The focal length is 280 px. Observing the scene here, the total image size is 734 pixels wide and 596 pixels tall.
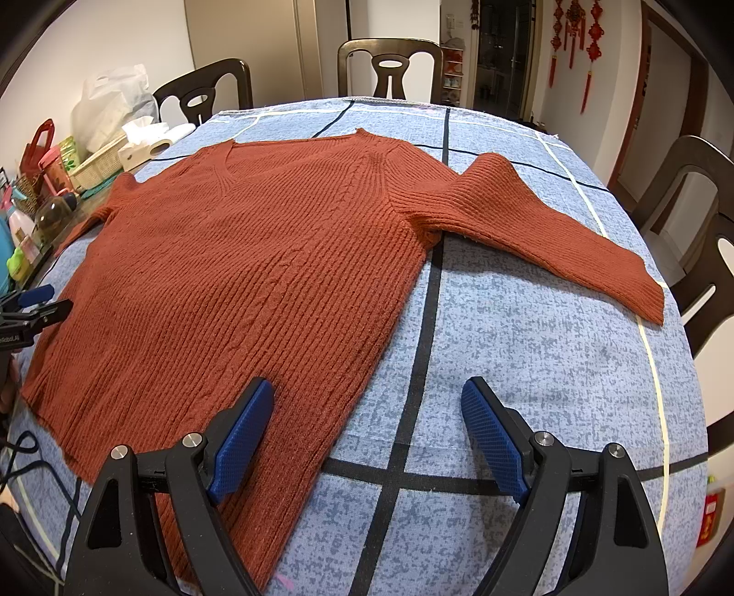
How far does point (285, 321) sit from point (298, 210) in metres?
0.098

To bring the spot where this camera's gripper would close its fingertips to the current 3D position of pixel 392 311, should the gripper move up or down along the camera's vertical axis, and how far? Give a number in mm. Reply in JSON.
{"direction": "up", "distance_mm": 35}

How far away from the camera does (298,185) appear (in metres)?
0.216

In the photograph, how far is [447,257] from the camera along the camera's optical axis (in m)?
0.163

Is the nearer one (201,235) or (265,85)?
(201,235)

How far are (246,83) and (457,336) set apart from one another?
89.3 centimetres

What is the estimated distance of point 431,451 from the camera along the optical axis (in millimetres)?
100

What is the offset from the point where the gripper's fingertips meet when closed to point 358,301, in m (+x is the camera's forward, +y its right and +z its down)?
(0.008, -0.004, -0.039)

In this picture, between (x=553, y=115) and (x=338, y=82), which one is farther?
(x=553, y=115)

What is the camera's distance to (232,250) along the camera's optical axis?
167 mm

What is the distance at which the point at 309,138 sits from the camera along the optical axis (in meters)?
0.307

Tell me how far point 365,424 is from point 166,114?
3.585 feet

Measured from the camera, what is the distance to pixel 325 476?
0.095 meters

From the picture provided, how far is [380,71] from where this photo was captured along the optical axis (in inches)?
30.29

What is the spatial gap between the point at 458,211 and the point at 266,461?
0.550 ft

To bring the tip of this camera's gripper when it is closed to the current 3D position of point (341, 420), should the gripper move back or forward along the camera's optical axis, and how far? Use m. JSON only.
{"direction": "back", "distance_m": 0.024}

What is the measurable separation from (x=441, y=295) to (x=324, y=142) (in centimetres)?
24.5

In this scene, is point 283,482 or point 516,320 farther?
point 516,320

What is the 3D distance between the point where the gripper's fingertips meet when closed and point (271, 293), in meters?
0.066

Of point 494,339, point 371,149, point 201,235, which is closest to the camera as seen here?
point 494,339

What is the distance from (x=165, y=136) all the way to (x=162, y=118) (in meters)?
0.456

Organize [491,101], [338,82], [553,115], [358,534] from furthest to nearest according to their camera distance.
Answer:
[491,101] → [553,115] → [338,82] → [358,534]

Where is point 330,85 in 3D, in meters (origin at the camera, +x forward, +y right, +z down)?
(0.845, -0.134, -0.867)

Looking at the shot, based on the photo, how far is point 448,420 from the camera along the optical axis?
10.7cm

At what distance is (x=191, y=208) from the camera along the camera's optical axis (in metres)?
0.215

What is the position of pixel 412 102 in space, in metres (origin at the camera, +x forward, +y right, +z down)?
(0.392, 0.083, -0.359)

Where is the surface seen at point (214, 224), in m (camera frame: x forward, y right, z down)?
(0.191, -0.116, -0.065)
